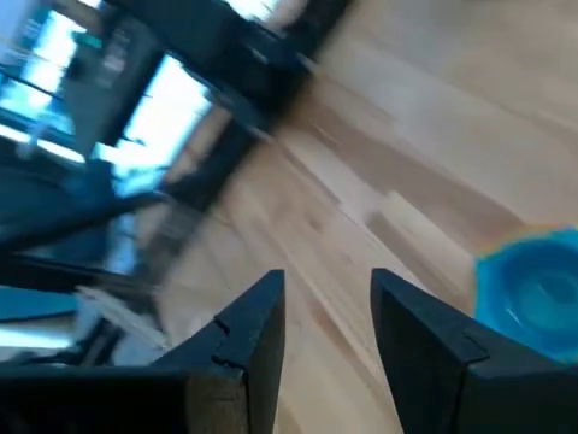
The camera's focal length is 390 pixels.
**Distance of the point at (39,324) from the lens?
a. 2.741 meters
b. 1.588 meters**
a

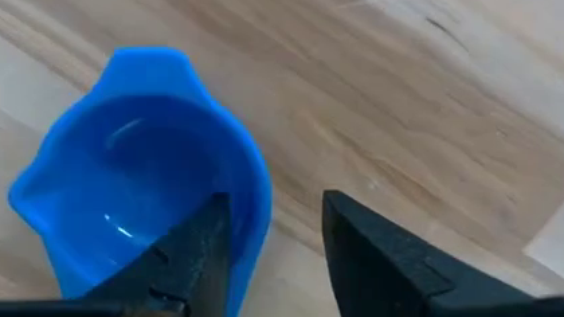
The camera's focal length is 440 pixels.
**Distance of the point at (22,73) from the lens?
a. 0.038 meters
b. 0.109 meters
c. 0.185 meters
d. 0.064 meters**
b

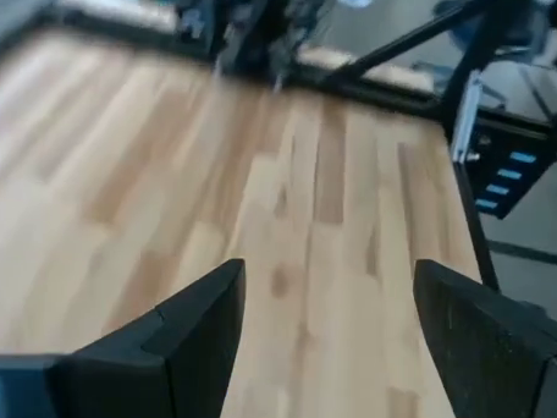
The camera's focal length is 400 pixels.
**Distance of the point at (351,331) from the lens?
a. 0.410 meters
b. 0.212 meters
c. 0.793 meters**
a

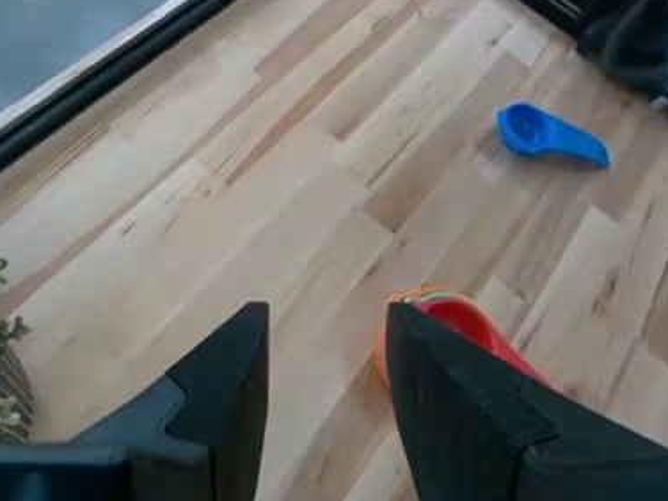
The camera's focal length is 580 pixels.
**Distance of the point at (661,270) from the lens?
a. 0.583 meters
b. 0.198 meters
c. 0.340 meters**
a

